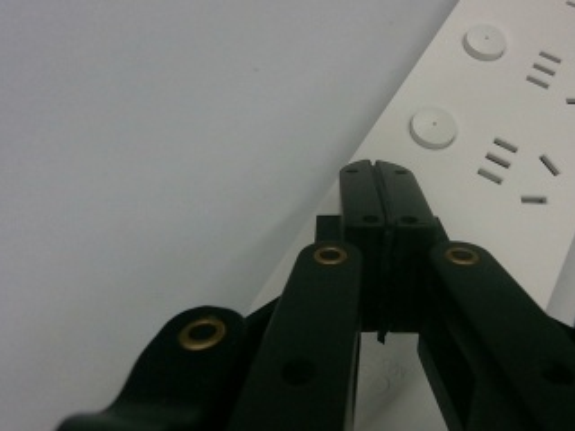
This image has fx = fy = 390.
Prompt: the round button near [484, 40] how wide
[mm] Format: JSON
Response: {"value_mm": 15}

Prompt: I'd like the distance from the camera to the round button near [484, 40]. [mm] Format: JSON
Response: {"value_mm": 137}

